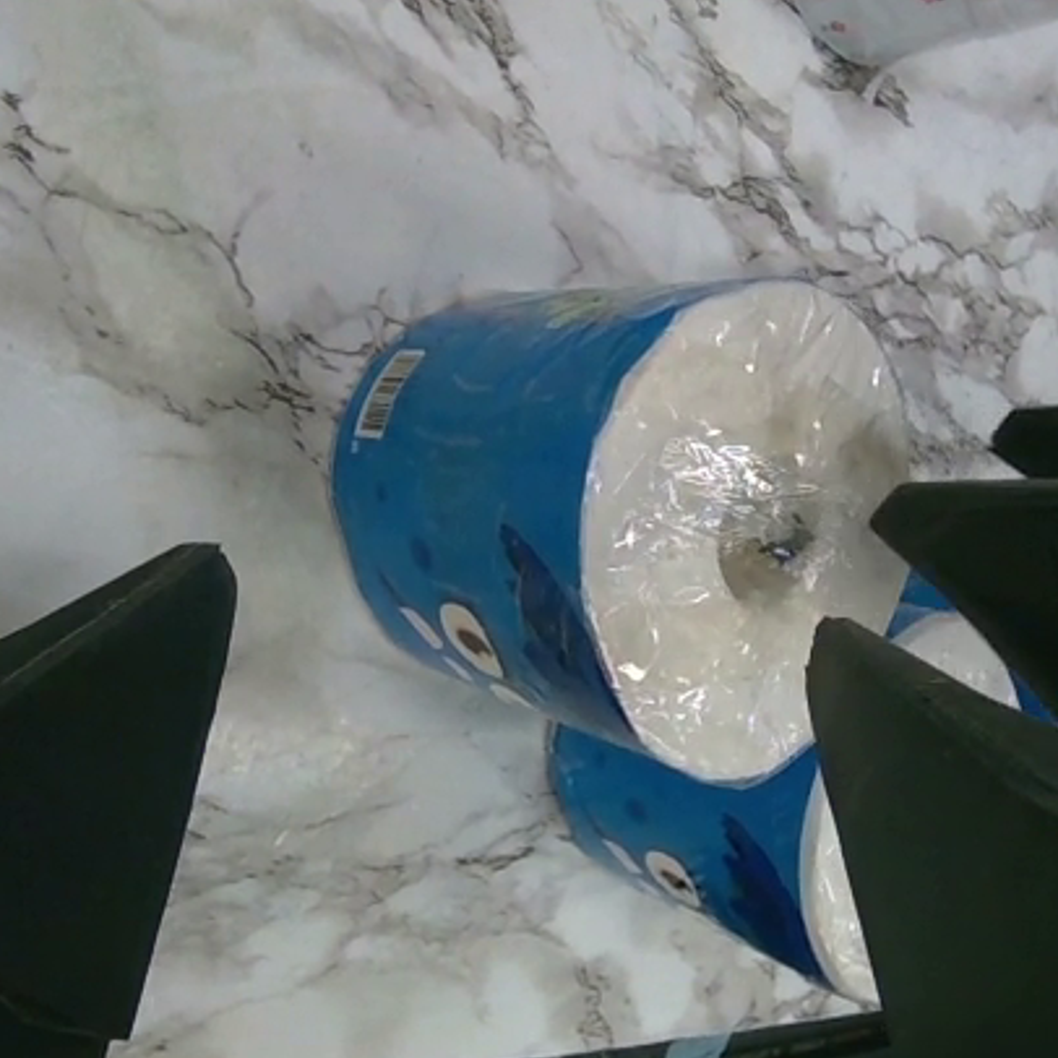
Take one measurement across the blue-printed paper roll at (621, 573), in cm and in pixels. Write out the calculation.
Actual size ≈ 9.4 cm
Endpoints: (621, 293), (621, 743)
Apparent size = 743 - 293 = 450 px
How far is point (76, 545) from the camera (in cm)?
22.7
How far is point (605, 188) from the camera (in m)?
0.315
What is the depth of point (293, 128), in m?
0.248
